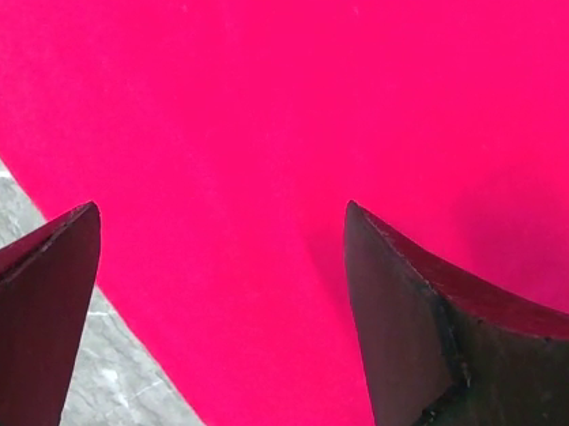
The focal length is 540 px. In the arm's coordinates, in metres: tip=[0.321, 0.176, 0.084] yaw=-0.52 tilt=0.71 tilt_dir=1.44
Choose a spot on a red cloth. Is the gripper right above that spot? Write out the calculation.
Red cloth: at (222, 34)
Going straight down, the gripper lands at: (281, 158)
Gap right in the picture ≈ -0.024 m
Gap up in the picture ≈ 0.048 m
Picture right, in the arm's axes = (cos(yaw), sin(yaw)) = (cos(-0.52), sin(-0.52)) = (0.868, -0.497)
Picture up, in the arm's axes = (-sin(yaw), cos(yaw)) = (0.497, 0.868)
Move = gap right × picture right + gap up × picture up = -0.024 × (0.868, -0.497) + 0.048 × (0.497, 0.868) = (0.003, 0.054) m
Target = tip + move = (0.321, 0.176) + (0.003, 0.054) = (0.324, 0.230) m
Distance to move = √(0.003² + 0.054²) = 0.054 m
Lined up (within 0.02 m)? 0.054 ≥ 0.02, so no
